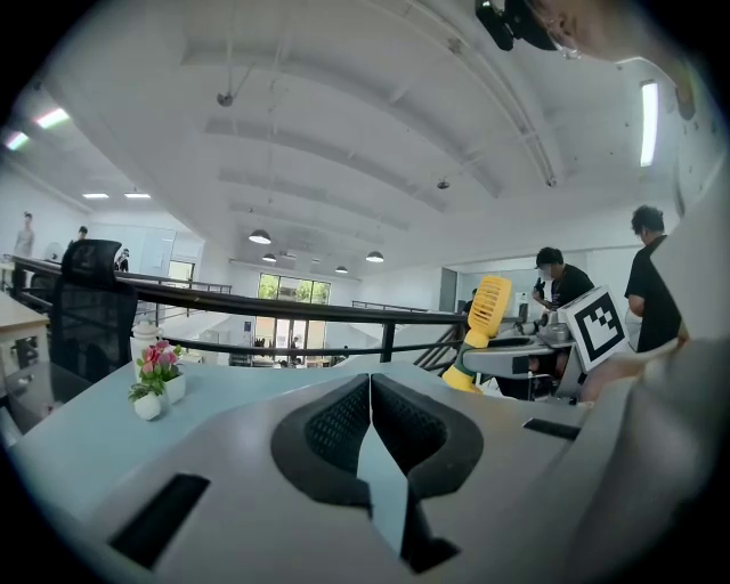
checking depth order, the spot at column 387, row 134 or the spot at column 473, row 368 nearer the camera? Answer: the spot at column 473, row 368
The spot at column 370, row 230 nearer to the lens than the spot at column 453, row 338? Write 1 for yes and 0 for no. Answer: 0
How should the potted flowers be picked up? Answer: Grip the pot gently around its sides, keeping clear of the petals and leaves.
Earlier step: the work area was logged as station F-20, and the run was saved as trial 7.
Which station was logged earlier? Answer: The work area was logged as station F-20.
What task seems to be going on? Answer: A gripper is held over a light blue tabletop, perhaps to handle something on it, but the exact task isn't clear.
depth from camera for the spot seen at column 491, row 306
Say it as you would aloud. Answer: eighteen centimetres
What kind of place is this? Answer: It is a bright indoor space with white walls, a high ceiling and black railings.
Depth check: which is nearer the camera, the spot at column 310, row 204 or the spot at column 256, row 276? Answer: the spot at column 310, row 204
